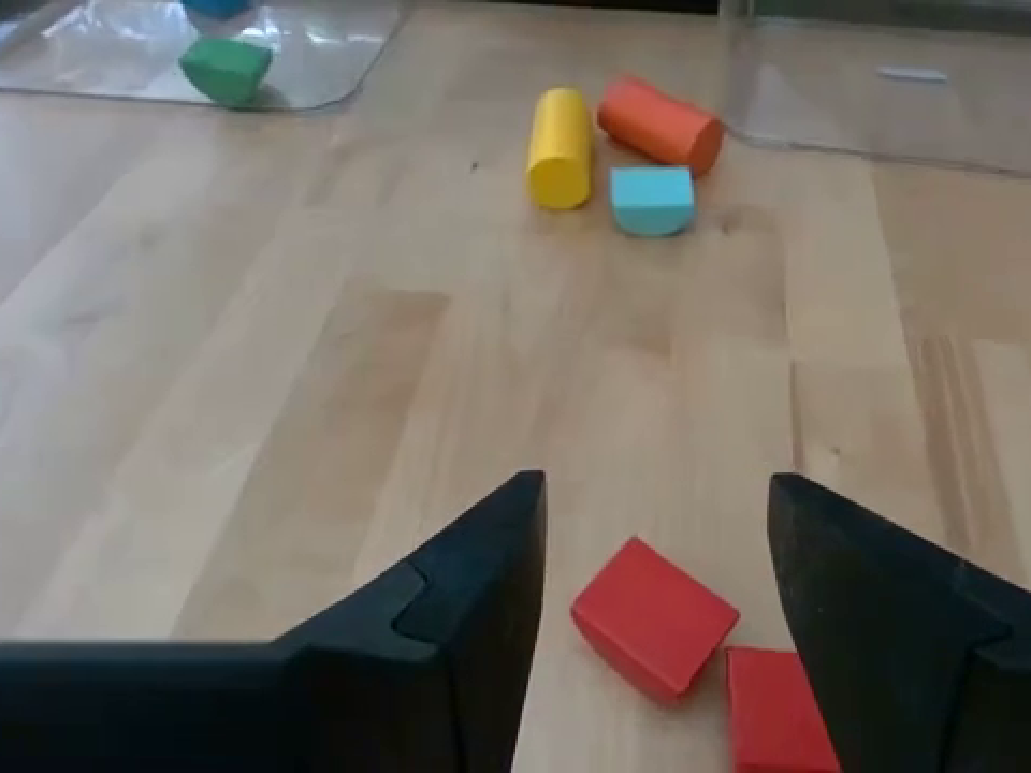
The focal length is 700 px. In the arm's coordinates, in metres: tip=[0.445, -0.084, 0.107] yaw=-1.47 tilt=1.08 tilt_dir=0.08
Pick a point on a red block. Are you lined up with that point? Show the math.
Red block: at (651, 615)
Going straight down, the gripper lands at: (616, 724)
Gap right in the image ≈ 0.009 m
Gap up in the image ≈ 0.022 m
Image right, in the arm's axes = (cos(yaw), sin(yaw)) = (cos(-1.47), sin(-1.47)) = (0.101, -0.995)
Image up, in the arm's axes = (-sin(yaw), cos(yaw)) = (0.995, 0.101)
Move = gap right · image right + gap up · image up = 0.009 · (0.101, -0.995) + 0.022 · (0.995, 0.101) = (0.023, -0.007) m
Goal = tip + move = (0.445, -0.084) + (0.023, -0.007) = (0.468, -0.091) m
Distance to move = √(0.023² + (-0.007)²) = 0.024 m
Lined up (within 0.02 m)? 0.024 ≥ 0.02, so no
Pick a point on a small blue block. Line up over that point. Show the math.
Small blue block: at (651, 190)
Going straight down, the gripper lands at: (616, 724)
Gap right in the image ≈ 0.020 m
Gap up in the image ≈ 0.216 m
Image right, in the arm's axes = (cos(yaw), sin(yaw)) = (cos(-1.47), sin(-1.47)) = (0.101, -0.995)
Image up, in the arm's axes = (-sin(yaw), cos(yaw)) = (0.995, 0.101)
Move = gap right · image right + gap up · image up = 0.020 · (0.101, -0.995) + 0.216 · (0.995, 0.101) = (0.217, 0.002) m
Goal = tip + move = (0.445, -0.084) + (0.217, 0.002) = (0.662, -0.082) m
Distance to move = √(0.217² + 0.002²) = 0.217 m
Already lined up (within 0.02 m)? 0.217 ≥ 0.02, so no
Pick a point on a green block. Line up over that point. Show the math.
Green block: at (226, 63)
Going straight down, the gripper lands at: (616, 724)
Gap right in the image ≈ -0.206 m
Gap up in the image ≈ 0.323 m
Image right, in the arm's axes = (cos(yaw), sin(yaw)) = (cos(-1.47), sin(-1.47)) = (0.101, -0.995)
Image up, in the arm's axes = (-sin(yaw), cos(yaw)) = (0.995, 0.101)
Move = gap right · image right + gap up · image up = -0.206 · (0.101, -0.995) + 0.323 · (0.995, 0.101) = (0.301, 0.238) m
Goal = tip + move = (0.445, -0.084) + (0.301, 0.238) = (0.746, 0.154) m
Distance to move = √(0.301² + 0.238²) = 0.384 m
Already lined up (within 0.02 m)? 0.384 ≥ 0.02, so no
